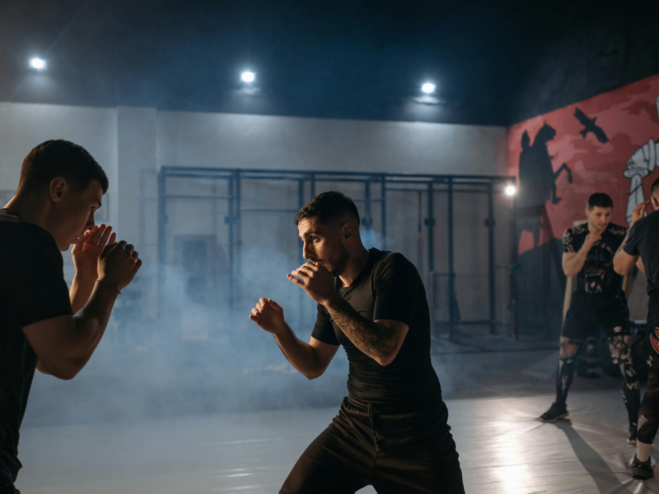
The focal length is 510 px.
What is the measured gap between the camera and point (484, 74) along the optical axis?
809 cm

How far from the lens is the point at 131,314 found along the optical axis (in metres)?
6.74

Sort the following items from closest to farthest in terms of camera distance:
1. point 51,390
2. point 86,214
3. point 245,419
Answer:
point 86,214, point 245,419, point 51,390

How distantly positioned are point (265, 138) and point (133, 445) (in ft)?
18.5

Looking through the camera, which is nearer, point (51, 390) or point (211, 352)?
point (51, 390)

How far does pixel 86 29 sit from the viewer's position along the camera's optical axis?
20.7 feet

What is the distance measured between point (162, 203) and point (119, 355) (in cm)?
213

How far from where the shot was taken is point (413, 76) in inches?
310

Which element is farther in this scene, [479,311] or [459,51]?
[479,311]

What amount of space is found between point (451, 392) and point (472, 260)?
14.7ft

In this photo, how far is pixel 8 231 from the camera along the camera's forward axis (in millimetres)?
1047

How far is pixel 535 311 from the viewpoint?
8151mm

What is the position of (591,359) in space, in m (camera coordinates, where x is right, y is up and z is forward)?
(3.02, -1.30, 5.88)

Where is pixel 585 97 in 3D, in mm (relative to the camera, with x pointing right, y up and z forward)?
(3557, 2077, 7073)

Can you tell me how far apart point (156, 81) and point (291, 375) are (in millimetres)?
4617

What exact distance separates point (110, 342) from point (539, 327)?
20.7 ft

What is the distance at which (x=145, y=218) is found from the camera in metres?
7.44

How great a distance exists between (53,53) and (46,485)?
19.6ft

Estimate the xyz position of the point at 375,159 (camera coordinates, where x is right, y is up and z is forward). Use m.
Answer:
(0.77, 1.46, 8.49)

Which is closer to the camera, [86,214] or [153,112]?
[86,214]

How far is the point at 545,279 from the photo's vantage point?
7.90 m

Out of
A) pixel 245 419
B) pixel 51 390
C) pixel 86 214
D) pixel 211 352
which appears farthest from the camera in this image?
pixel 211 352

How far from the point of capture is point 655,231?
2.83 meters
